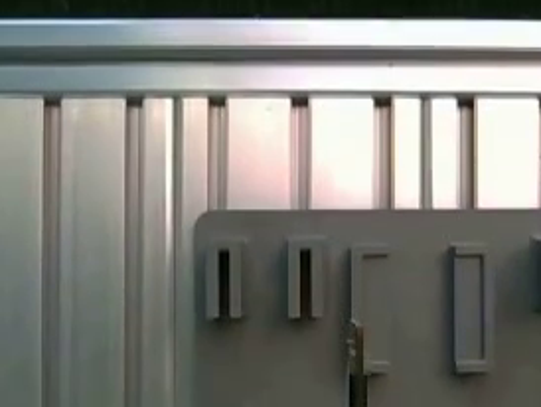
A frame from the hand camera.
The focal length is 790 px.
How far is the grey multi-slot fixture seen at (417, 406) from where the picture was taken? ~35.3 cm
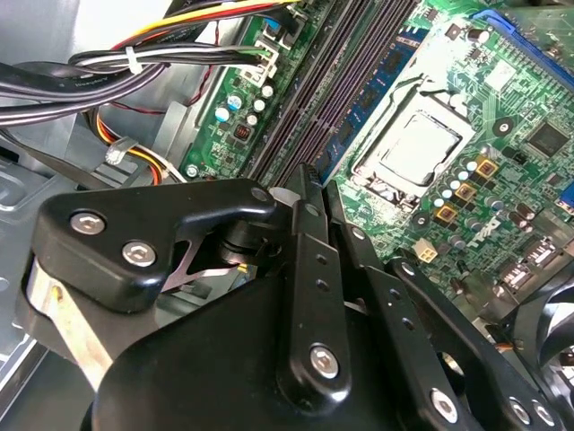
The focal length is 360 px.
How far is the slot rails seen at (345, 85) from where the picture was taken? ~19.4 cm
